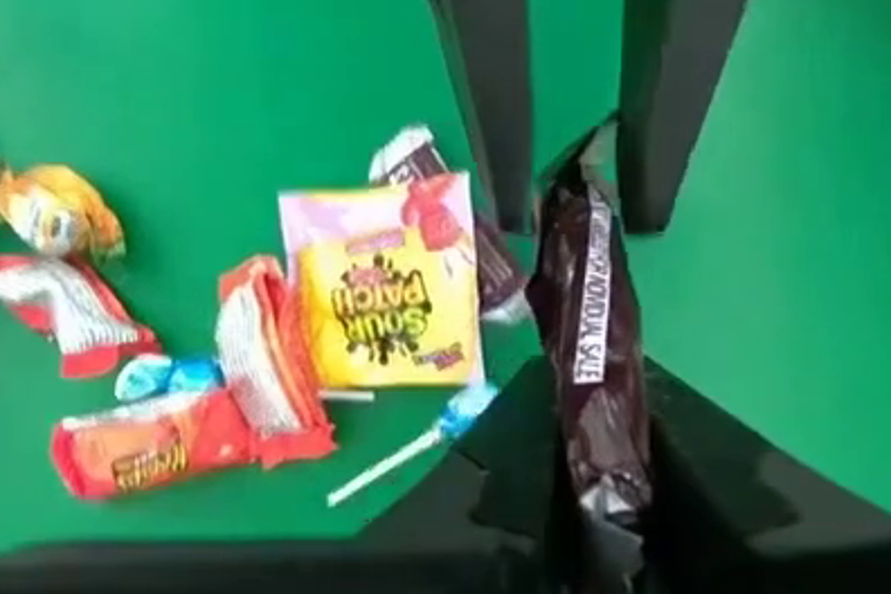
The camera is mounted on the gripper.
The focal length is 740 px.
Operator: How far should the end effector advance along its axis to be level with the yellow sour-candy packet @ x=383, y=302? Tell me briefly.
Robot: About 16.2 centimetres, forward only.
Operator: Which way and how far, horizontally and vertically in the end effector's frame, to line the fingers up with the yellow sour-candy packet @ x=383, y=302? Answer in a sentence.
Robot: Go 5.9 centimetres left and 5.1 centimetres down.
